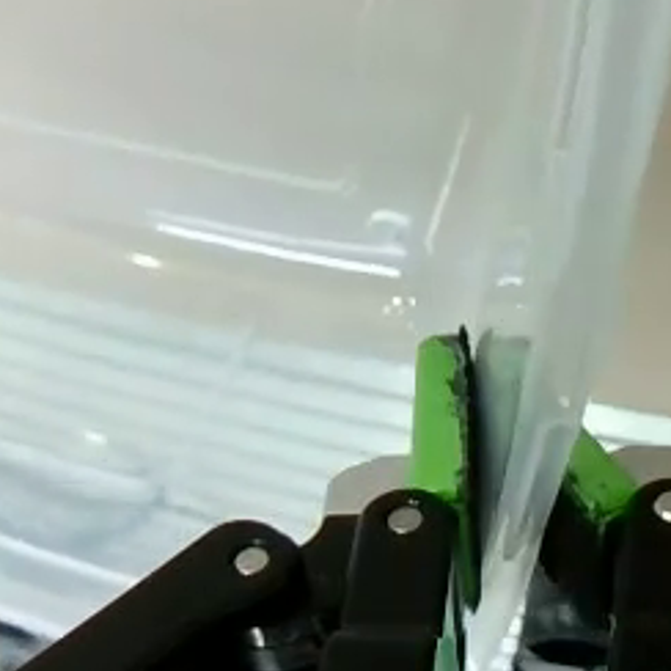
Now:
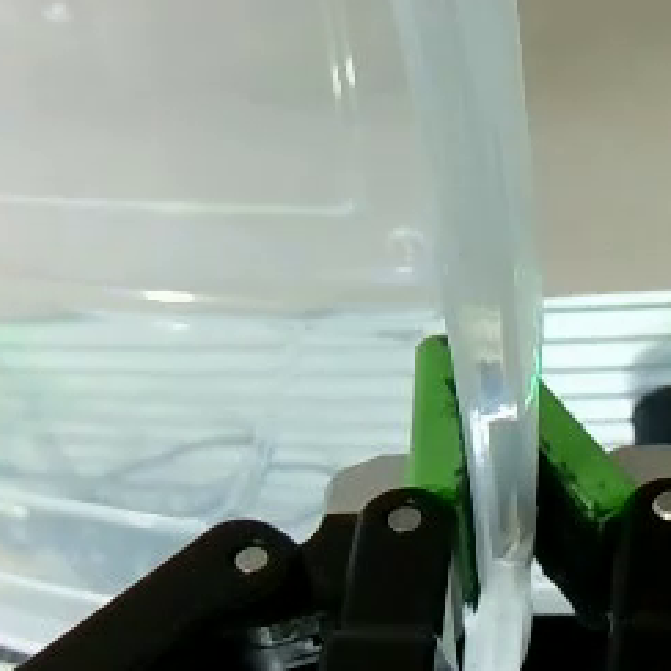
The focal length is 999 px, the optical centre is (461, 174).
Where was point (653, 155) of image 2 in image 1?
[656, 269]
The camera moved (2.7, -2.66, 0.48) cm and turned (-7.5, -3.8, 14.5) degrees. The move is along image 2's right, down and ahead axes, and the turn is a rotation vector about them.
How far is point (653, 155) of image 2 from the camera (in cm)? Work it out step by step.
Match in image 1: (656, 269)
Lens distortion: small
With the camera's turn undone = (656, 269) rotated by (7.5, 3.8, -14.5) degrees = (726, 79)
Disparity in y = 79 - 155 = -76 px
Pixels from centre = 79 - 174 = -95 px
Depth = (focal length × move down - pixels from centre × move ahead) / disparity = (999 × (-2.66) - (-95) × 0.48) / (-76) = (-2657.34 - (-45.6)) / (-76) = -2611.74 / (-76) = 34.4 cm
